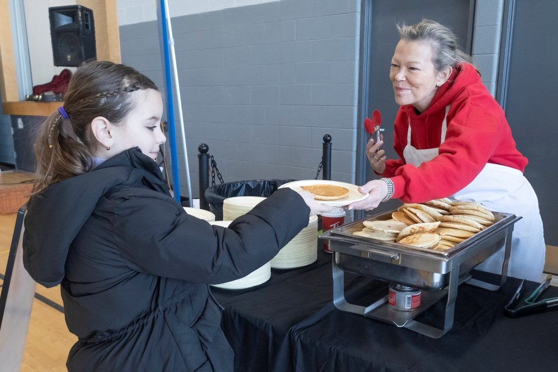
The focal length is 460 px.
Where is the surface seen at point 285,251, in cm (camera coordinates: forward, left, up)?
(144, -2, -21)

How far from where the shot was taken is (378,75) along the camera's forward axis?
11.7 ft

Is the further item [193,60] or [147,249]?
[193,60]

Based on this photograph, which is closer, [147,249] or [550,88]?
[147,249]

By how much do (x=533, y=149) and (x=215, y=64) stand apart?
286 centimetres

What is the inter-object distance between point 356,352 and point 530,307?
1.51 ft

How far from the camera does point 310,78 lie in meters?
3.83

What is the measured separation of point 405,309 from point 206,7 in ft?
12.9

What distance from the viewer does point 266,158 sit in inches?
167

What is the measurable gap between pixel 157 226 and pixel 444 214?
2.72 feet

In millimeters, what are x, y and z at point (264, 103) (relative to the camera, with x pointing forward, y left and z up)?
(4164, 135, 747)

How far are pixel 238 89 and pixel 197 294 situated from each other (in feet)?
11.5

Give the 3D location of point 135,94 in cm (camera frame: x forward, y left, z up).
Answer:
(100, 32, 20)

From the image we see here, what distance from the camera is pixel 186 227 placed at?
2.93 feet

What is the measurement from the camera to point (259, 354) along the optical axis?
117 cm

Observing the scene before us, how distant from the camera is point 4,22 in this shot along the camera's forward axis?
252 inches

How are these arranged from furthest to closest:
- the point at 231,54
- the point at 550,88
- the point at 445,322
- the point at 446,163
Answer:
the point at 231,54 > the point at 550,88 > the point at 446,163 > the point at 445,322

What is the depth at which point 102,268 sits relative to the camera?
908 mm

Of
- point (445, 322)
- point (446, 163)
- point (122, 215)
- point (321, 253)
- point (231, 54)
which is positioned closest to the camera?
point (122, 215)

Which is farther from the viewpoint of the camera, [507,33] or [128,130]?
[507,33]

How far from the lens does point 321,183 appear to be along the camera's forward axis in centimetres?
150

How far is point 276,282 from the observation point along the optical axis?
1.36 metres

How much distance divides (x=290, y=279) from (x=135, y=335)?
0.55m
